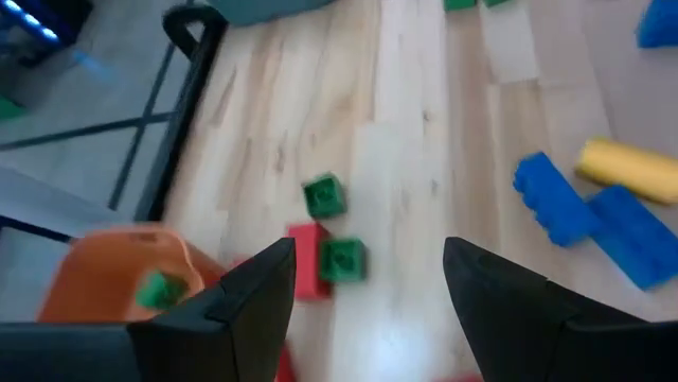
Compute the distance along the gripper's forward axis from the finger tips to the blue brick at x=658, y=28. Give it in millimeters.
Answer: 212 mm or so.
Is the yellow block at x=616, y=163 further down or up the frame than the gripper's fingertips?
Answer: The yellow block at x=616, y=163 is further up in the frame.
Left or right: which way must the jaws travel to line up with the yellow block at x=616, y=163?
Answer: Right, as far as I can tell.
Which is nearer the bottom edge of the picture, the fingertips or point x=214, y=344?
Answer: Point x=214, y=344 is closer to the bottom edge than the fingertips.
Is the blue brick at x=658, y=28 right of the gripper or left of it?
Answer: Should be right.
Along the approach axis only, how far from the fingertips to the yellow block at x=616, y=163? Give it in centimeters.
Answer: About 13.1 cm, forward only.
